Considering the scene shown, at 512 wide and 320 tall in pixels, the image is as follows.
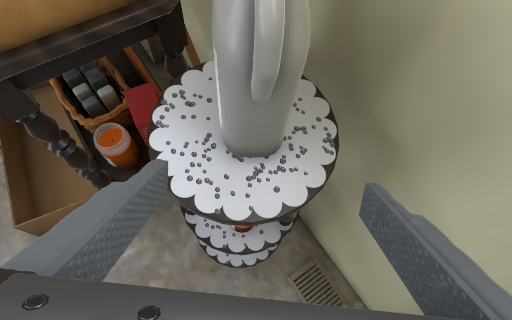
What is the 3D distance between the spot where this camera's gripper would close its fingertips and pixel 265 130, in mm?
152

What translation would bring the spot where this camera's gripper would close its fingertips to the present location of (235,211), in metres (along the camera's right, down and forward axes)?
(-0.032, 0.045, 0.182)

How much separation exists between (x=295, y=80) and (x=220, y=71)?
6.9 centimetres

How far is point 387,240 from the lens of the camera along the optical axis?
16.4 centimetres

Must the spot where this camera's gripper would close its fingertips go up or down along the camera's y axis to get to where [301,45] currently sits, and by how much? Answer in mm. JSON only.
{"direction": "up", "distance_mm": 113}

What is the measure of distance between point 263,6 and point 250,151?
0.211 meters

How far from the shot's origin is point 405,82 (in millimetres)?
411

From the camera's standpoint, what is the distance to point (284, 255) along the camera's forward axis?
1008mm

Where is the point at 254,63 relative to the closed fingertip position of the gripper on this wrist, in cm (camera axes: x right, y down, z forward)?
(-0.7, -9.2, 3.1)

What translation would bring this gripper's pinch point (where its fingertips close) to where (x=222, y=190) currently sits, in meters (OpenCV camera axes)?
(-0.049, 0.020, 0.192)

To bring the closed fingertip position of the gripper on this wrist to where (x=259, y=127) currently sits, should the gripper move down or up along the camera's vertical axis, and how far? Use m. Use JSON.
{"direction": "up", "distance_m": 0.054}

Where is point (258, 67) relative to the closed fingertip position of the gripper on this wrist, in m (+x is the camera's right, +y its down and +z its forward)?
(-0.004, -0.088, 0.027)

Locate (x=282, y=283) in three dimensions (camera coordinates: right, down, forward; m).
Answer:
(0.082, 0.384, 0.972)

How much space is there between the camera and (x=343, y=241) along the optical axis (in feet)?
2.813

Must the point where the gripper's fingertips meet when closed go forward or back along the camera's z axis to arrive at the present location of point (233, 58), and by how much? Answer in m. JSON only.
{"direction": "forward", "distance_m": 0.048}

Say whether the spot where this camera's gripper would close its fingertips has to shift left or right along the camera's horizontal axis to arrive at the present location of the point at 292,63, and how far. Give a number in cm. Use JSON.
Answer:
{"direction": "right", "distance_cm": 2.4}

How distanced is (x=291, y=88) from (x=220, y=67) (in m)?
0.068

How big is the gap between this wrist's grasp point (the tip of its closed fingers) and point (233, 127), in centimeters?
15.7

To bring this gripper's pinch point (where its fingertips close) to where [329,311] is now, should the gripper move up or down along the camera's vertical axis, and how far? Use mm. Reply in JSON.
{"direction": "down", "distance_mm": 17}

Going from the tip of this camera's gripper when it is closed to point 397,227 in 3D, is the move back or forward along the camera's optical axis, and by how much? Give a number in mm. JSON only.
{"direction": "back", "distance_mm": 52}
